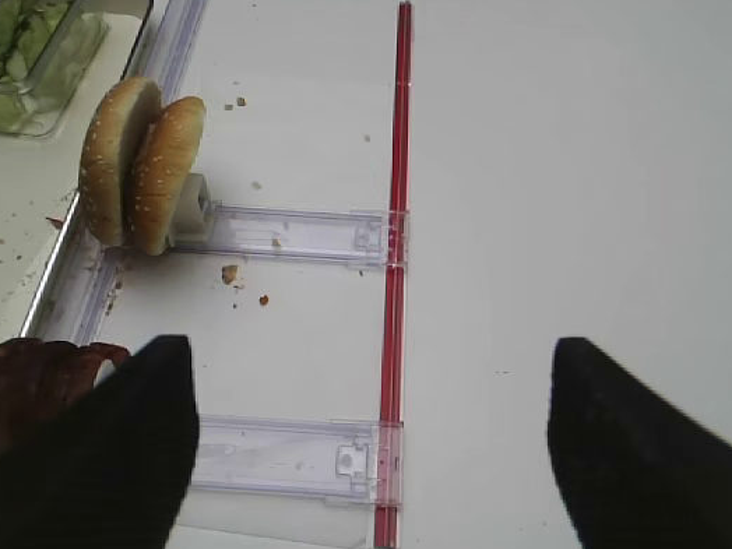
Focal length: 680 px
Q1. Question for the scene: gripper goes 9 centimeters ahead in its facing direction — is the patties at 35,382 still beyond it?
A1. Yes.

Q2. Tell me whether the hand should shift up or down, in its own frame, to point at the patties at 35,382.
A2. Down.

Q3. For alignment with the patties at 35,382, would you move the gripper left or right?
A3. Left.

